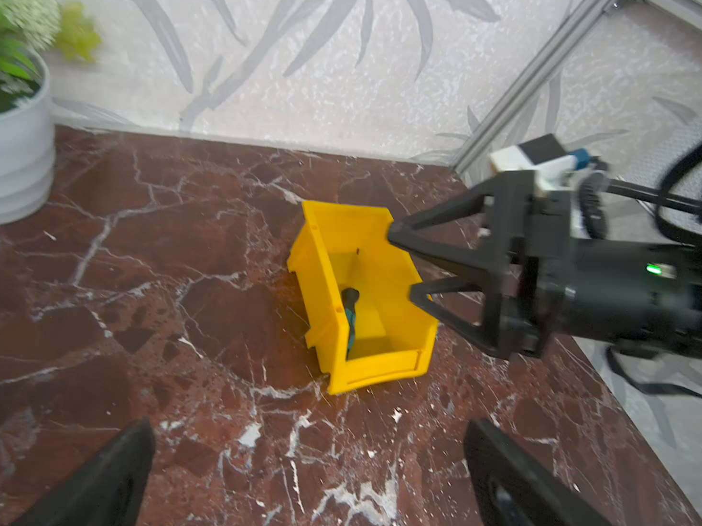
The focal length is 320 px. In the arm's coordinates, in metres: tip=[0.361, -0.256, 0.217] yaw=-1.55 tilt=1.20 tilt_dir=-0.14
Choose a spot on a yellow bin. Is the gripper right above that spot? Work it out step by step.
Yellow bin: pixel (343, 255)
Going straight down, the gripper lands at: (205, 503)
Gap right in the image ≈ 0.129 m
Gap up in the image ≈ 0.254 m
Image right, in the arm's axes = (cos(yaw), sin(yaw)) = (cos(-1.55), sin(-1.55)) = (0.021, -1.000)
Image up, in the arm's axes = (-sin(yaw), cos(yaw)) = (1.000, 0.021)
Move = gap right × image right + gap up × image up = 0.129 × (0.021, -1.000) + 0.254 × (1.000, 0.021) = (0.257, -0.124) m
Goal = tip + move = (0.361, -0.256) + (0.257, -0.124) = (0.618, -0.380) m
Length of the move = √(0.257² + (-0.124)²) = 0.285 m
Lined up (within 0.02 m)? 0.285 ≥ 0.02, so no
